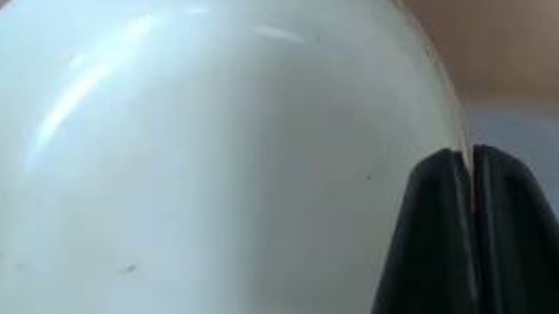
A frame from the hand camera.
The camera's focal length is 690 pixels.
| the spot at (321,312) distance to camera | 0.163 metres |
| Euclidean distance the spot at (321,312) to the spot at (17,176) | 0.092 metres |
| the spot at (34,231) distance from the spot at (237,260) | 0.058 metres |
